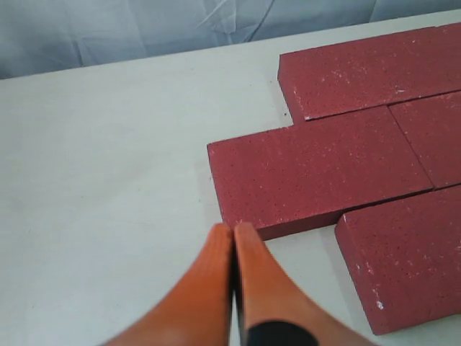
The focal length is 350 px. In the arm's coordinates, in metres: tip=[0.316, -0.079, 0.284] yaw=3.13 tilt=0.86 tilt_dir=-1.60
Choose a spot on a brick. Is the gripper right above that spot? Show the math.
Brick: pixel (289, 180)
Spot straight below the gripper: (224, 321)
Error right in the picture ≈ 0.073 m
Error up in the picture ≈ 0.142 m
Picture right, in the arm's axes = (cos(yaw), sin(yaw)) = (cos(3.13), sin(3.13)) = (-1.000, 0.012)
Picture up, in the arm's axes = (-sin(yaw), cos(yaw)) = (-0.012, -1.000)
Move = error right × picture right + error up × picture up = 0.073 × (-1.000, 0.012) + 0.142 × (-0.012, -1.000) = (-0.075, -0.141) m
Target = tip + move = (0.316, -0.079) + (-0.075, -0.141) = (0.241, -0.220) m
Length of the move = √((-0.075)² + (-0.141)²) = 0.160 m
Lined up (within 0.02 m)? 0.160 ≥ 0.02, so no
